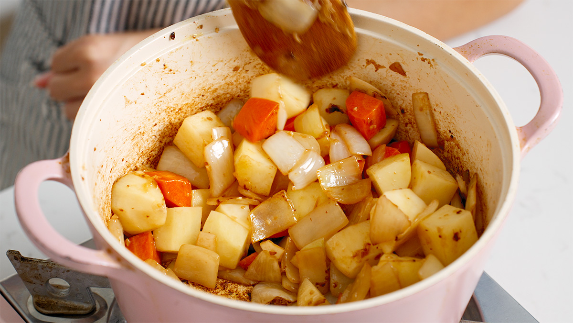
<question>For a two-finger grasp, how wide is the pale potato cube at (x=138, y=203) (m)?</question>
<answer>0.028 m.</answer>
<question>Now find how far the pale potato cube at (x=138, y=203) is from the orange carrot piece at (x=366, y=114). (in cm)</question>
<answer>13.8 cm.</answer>
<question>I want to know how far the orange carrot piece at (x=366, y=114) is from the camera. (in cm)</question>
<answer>35.6 cm.</answer>
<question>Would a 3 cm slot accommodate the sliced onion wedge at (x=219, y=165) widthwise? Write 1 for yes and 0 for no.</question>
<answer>1</answer>
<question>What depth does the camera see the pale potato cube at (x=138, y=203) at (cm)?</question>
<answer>32.6 cm.</answer>
